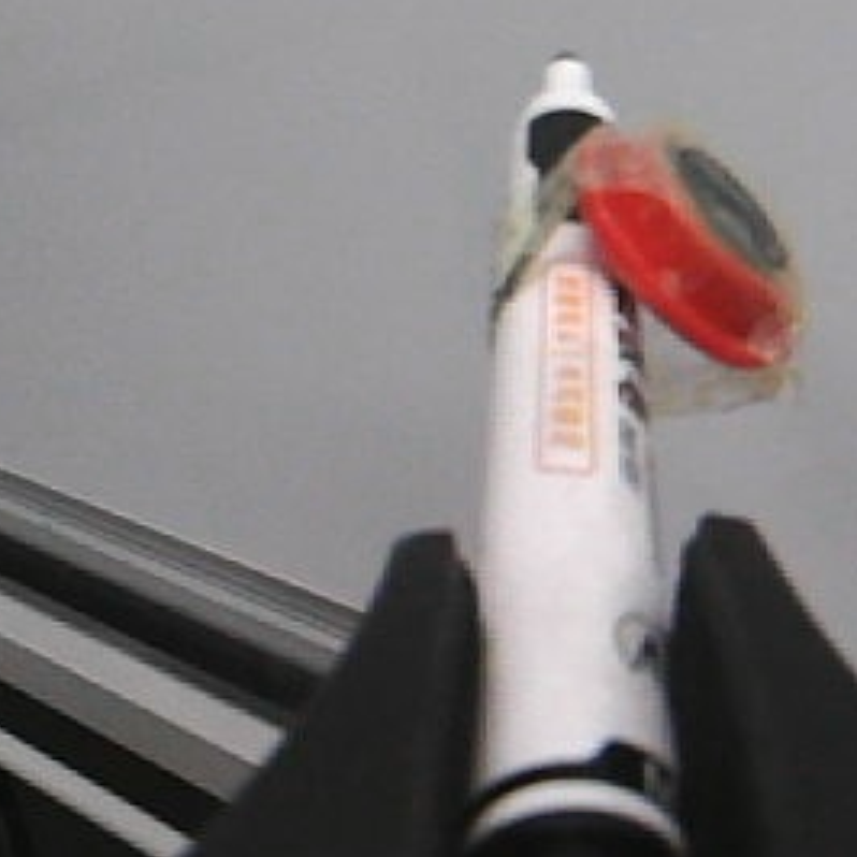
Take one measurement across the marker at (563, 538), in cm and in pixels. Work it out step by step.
Real size ≈ 1.3 cm
Endpoints: (481, 538), (652, 538)
Size in the image = 652 - 481 = 171 px
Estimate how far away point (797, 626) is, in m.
0.10
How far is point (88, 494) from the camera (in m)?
0.42
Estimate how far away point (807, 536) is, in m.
0.28
